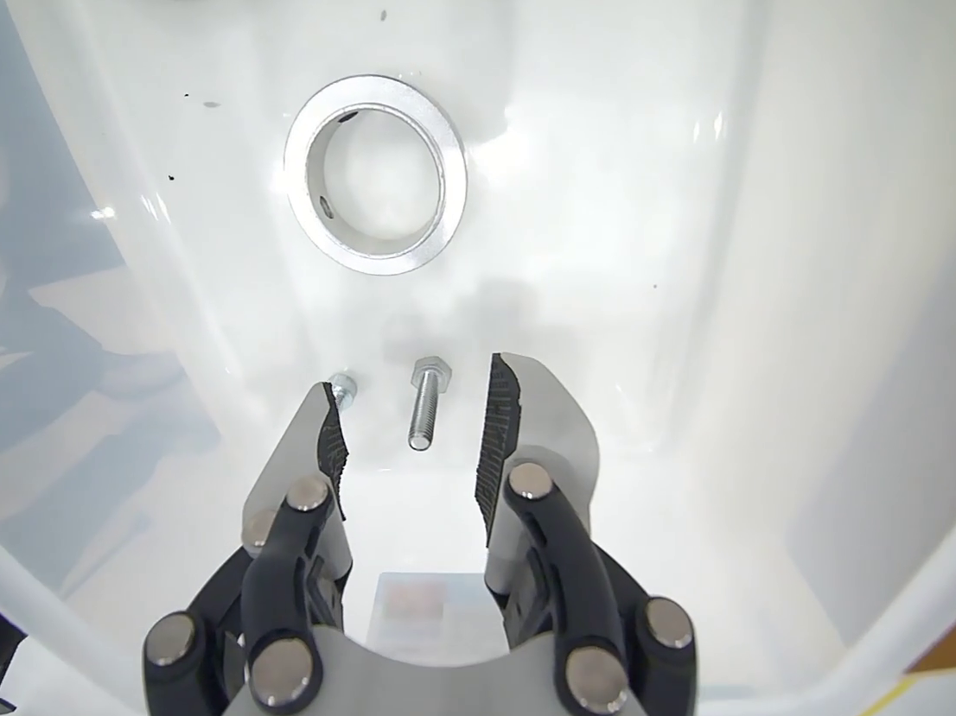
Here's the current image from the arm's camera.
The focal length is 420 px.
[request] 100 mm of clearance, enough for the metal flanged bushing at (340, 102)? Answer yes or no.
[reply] Yes
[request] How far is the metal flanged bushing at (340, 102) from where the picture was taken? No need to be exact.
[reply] Close to 107 mm.
